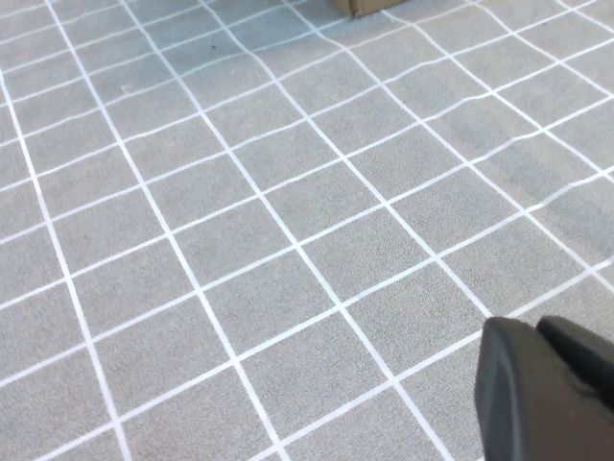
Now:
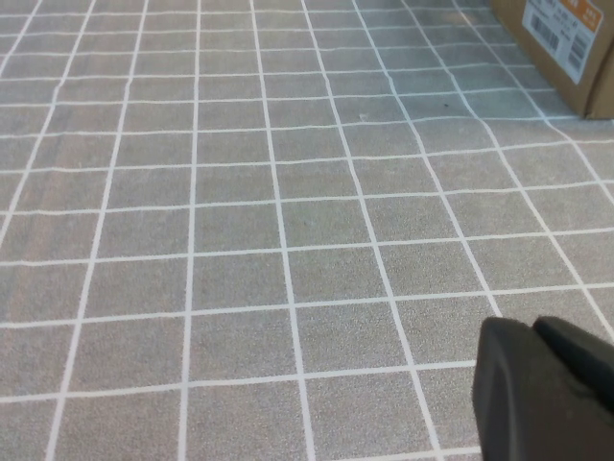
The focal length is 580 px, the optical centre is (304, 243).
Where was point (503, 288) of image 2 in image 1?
[310, 234]
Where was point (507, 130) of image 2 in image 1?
[280, 56]
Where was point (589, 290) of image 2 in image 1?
[392, 205]
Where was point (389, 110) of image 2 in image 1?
[153, 72]
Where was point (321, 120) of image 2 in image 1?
[80, 107]
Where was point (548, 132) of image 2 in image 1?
[321, 45]
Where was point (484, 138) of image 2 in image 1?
[258, 73]
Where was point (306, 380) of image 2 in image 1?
[123, 424]
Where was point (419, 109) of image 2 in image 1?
[186, 61]
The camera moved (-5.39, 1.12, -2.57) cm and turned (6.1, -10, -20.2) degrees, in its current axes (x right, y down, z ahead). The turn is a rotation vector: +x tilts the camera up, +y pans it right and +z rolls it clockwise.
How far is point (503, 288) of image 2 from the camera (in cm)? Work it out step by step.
Same point in image 1: (310, 234)
Lens distortion: small
Corrected for the turn = (310, 234) rotated by (-6.1, 10, 20.2) degrees = (403, 316)
Disparity in x = 403 - 503 = -100 px
Pixels from centre = 403 - 304 = 99 px
Depth = (focal length * move right - pixels from centre * move ahead) / disparity = (580 * (-5.39) - 99 * (-2.57)) / (-100) = (-3126.2 - (-254.43)) / (-100) = -2871.77 / (-100) = 28.7 cm
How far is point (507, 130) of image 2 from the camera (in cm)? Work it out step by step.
Same point in image 1: (280, 56)
Lens distortion: small
Corrected for the turn = (280, 56) rotated by (-6.1, 10, 20.2) degrees = (434, 139)
Disparity in x = 434 - 507 = -73 px
Pixels from centre = 434 - 304 = 130 px
Depth = (focal length * move right - pixels from centre * move ahead) / disparity = (580 * (-5.39) - 130 * (-2.57)) / (-73) = (-3126.2 - (-334.1)) / (-73) = -2792.1 / (-73) = 38.2 cm
